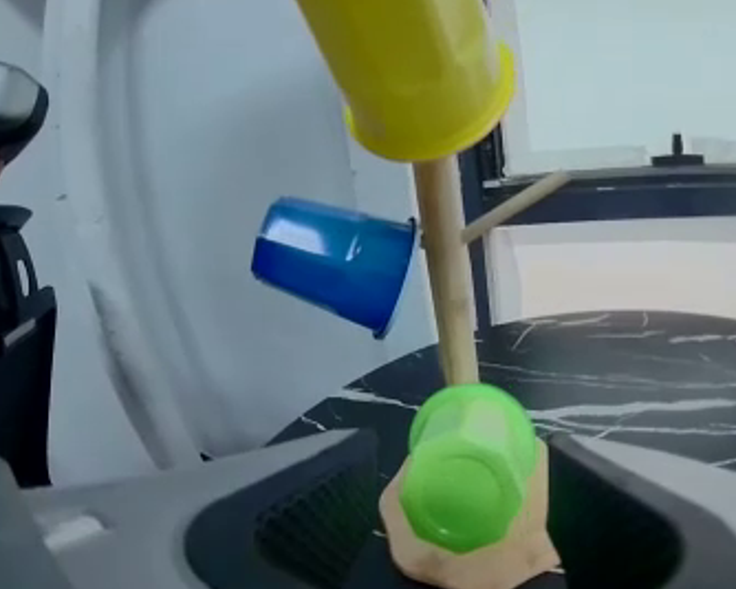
Determine whether the wooden mug tree at (439, 254) is positioned at a distance of less than 90 millimeters from the camera. Yes or no? -> No.
